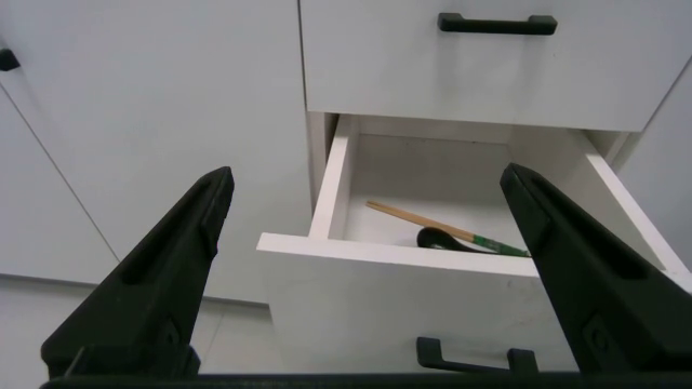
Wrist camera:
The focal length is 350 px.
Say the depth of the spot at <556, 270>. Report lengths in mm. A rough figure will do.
101 millimeters

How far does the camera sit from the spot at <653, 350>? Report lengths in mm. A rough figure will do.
69 millimeters

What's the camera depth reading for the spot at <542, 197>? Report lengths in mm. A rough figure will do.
111 millimeters

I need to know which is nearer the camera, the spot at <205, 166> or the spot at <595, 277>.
the spot at <595, 277>

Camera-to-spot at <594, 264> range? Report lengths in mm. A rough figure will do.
87 millimeters

